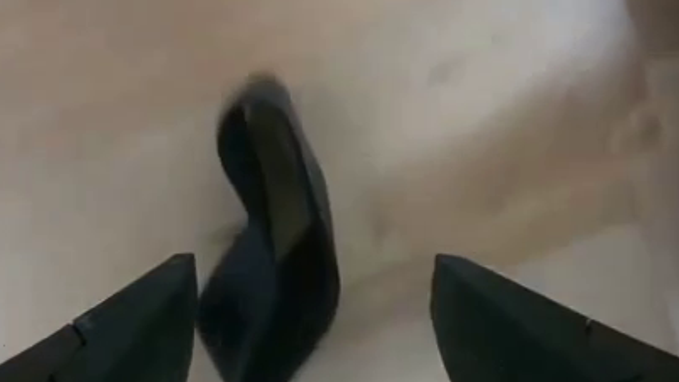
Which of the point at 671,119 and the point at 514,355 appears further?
the point at 671,119

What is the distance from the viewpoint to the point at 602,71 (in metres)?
0.115

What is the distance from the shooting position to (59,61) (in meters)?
0.101

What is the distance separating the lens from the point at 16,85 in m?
0.101

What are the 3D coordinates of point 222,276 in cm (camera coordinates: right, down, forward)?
(-2.4, 1.7, 10.8)

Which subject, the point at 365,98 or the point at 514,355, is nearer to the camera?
the point at 514,355

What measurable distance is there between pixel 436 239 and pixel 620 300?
0.043 metres

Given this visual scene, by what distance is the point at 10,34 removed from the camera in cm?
9.9

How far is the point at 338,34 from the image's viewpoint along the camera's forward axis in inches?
4.22

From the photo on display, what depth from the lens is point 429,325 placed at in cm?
12.1

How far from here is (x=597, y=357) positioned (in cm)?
6.9

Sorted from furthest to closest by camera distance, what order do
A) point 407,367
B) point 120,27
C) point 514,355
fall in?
point 407,367, point 120,27, point 514,355

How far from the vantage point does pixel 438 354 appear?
12.2 centimetres

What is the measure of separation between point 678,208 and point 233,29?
3.87 inches

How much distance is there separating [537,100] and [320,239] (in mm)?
53

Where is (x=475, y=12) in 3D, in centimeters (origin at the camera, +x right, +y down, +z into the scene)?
(2.6, -3.4, 11.0)

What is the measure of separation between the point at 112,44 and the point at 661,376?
10.0 centimetres

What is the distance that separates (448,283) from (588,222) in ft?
0.128

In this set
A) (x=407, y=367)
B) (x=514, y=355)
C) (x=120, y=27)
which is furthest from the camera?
(x=407, y=367)

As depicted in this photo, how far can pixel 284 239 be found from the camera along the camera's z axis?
96 mm

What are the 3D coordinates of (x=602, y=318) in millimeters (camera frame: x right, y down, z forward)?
(56, 27, 125)

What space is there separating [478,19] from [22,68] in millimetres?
89
